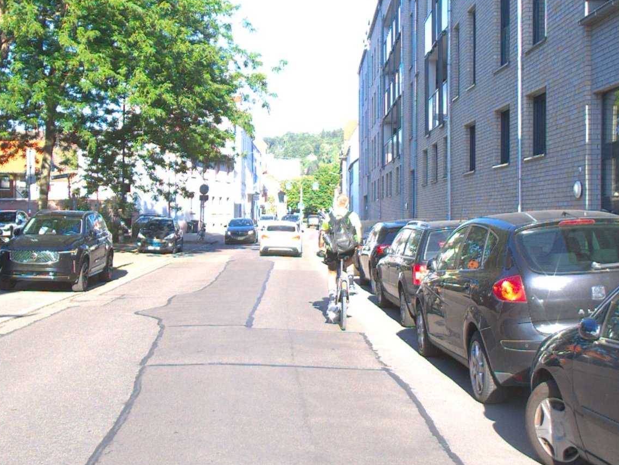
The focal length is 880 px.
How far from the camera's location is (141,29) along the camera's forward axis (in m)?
25.3

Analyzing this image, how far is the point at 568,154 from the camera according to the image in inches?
629

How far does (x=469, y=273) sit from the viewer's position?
8.33 metres

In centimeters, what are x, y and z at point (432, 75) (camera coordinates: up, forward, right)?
(561, 3308, 459)

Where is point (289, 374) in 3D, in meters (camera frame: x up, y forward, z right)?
(-1.34, 8.67, -0.20)

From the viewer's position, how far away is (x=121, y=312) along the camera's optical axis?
581 inches

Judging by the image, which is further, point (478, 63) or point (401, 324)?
point (478, 63)

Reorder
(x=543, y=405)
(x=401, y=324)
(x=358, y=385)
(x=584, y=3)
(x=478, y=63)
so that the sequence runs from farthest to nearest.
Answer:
(x=478, y=63) > (x=584, y=3) > (x=401, y=324) > (x=358, y=385) > (x=543, y=405)

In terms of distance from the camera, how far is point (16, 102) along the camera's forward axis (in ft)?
79.3

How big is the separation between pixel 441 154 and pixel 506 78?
8.70m

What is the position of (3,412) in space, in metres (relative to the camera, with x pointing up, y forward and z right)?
(-1.38, 6.95, -2.46)

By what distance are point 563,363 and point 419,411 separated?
74.4 inches

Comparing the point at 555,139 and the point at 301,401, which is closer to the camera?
the point at 301,401

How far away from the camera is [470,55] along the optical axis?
2401cm

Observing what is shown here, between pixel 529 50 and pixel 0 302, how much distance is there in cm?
1169

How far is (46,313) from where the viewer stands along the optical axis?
1494 cm

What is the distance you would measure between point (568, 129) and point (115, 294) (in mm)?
9648

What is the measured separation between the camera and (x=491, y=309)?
759 cm

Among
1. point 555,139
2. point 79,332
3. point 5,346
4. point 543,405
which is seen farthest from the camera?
point 555,139

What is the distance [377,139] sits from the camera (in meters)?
57.7

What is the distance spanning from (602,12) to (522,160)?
5.09 metres

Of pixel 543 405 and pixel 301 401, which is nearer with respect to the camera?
pixel 543 405

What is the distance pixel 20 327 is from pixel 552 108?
10.4 m
